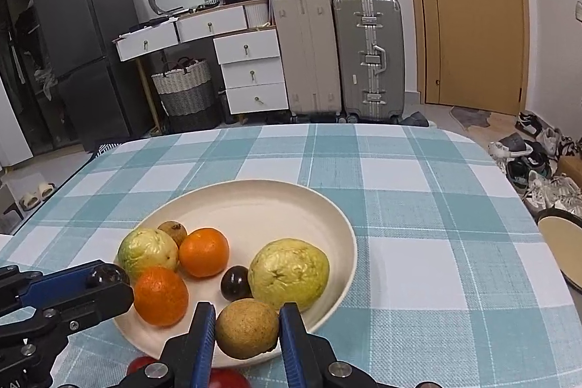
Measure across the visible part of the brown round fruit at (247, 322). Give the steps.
True size ≈ 2.4 cm
Edges: (247, 297), (247, 359)
Size in pixels = 359 − 297 = 62 px
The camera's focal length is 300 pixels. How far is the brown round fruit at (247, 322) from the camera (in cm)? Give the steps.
Depth = focal length × true size ÷ size in pixels = 300 × 2.4 ÷ 62 = 11.6 cm
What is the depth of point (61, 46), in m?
1.665
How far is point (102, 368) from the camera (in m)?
0.193
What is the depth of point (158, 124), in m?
2.136
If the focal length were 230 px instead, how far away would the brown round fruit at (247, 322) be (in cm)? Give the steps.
Depth = focal length × true size ÷ size in pixels = 230 × 2.4 ÷ 62 = 8.9 cm
